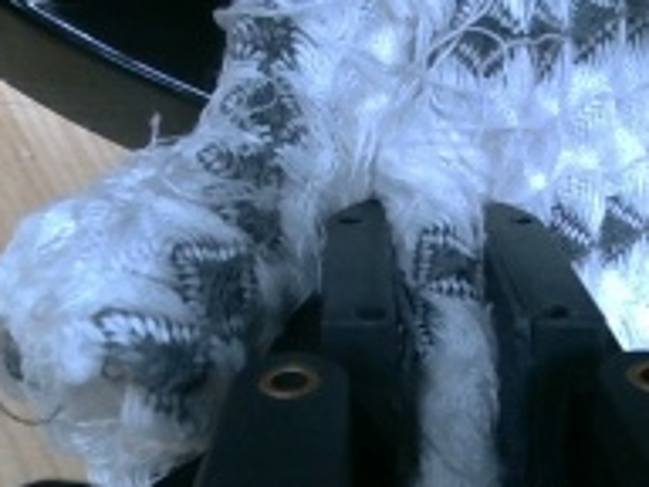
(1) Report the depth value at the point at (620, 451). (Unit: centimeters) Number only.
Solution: 6.1
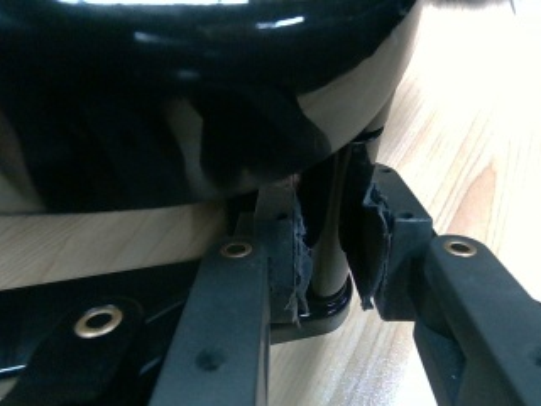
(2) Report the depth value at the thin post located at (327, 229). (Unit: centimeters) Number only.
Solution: 9.1
